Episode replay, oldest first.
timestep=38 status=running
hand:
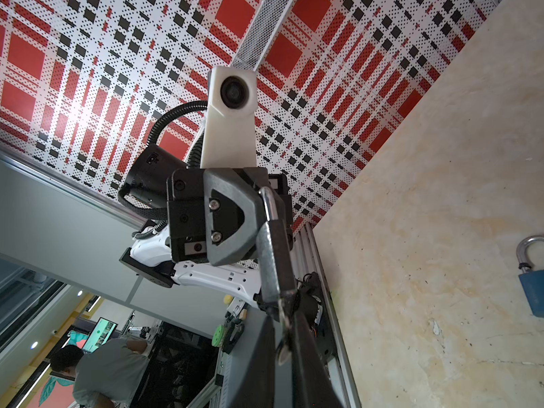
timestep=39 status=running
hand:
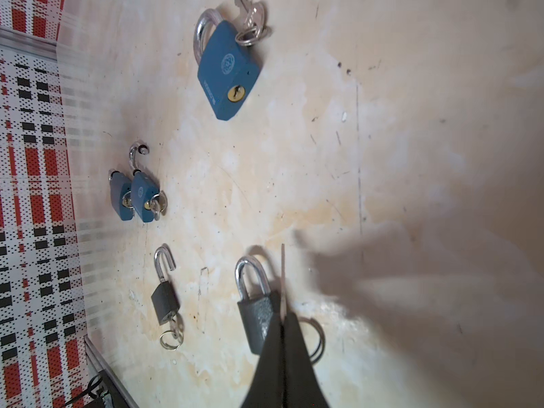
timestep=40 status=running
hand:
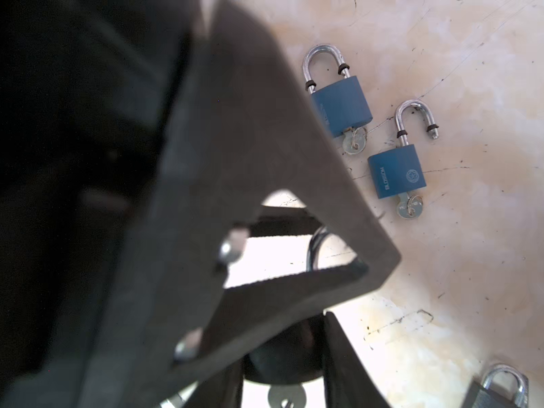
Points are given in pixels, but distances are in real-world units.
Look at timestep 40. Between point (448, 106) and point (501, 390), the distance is 8.4 inches.
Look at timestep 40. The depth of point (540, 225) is 6.8 inches.
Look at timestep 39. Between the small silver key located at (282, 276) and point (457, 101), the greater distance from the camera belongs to the small silver key located at (282, 276).
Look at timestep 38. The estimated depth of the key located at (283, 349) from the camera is 3.0 inches.
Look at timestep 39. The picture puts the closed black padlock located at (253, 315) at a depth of 5.1 inches.
